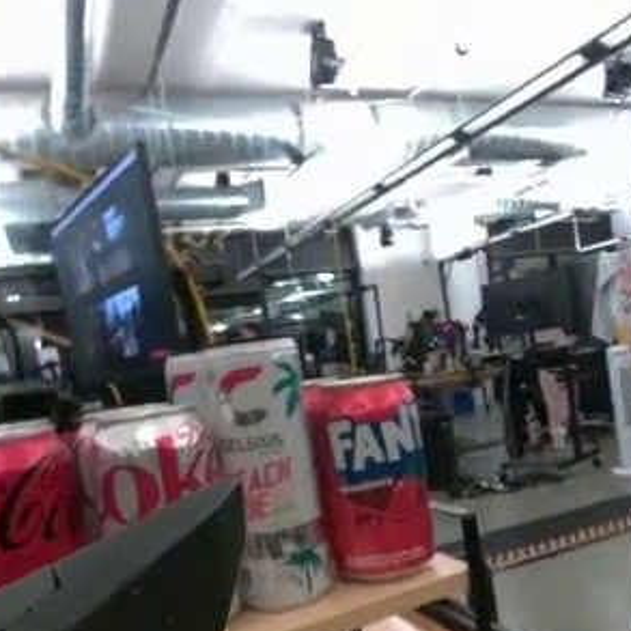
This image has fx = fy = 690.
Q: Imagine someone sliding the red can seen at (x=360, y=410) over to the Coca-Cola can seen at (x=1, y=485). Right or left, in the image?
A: left
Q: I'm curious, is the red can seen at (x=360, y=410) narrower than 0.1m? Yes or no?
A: Yes.
